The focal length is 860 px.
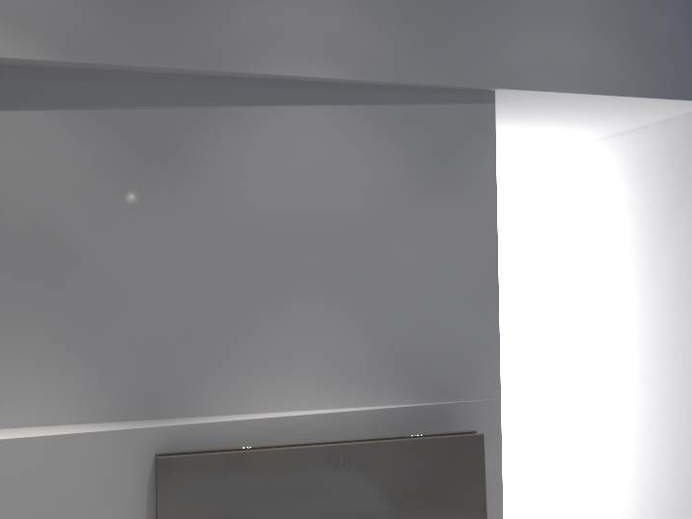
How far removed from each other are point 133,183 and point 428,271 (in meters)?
1.02

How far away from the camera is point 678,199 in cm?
358

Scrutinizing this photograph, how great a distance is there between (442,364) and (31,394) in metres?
1.33

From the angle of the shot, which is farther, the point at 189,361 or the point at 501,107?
the point at 501,107

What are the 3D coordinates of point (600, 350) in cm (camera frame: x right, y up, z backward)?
(125, -45, -419)

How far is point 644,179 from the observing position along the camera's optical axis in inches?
150

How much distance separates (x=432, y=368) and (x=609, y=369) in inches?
58.7

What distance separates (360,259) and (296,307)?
10.7 inches

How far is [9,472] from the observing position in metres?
2.48

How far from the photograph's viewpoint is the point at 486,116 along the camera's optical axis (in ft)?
10.1

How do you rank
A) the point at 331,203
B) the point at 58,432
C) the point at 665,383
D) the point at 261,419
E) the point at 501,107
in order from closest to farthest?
the point at 58,432, the point at 261,419, the point at 331,203, the point at 501,107, the point at 665,383

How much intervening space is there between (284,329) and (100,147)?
0.82 m

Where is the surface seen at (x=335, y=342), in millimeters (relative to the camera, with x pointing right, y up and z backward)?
(-33, -279, -2906)

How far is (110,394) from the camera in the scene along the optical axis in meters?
2.72

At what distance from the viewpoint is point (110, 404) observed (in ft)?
8.93

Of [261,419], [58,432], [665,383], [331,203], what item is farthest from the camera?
[665,383]

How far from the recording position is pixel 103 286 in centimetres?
273

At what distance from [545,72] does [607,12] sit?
14.3 inches

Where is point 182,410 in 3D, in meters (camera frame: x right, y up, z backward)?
(-0.52, -0.48, -2.78)

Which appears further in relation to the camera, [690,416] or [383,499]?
[690,416]

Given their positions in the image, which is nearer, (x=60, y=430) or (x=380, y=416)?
(x=60, y=430)

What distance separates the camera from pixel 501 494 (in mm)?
3039

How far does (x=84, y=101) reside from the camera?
2.73 metres
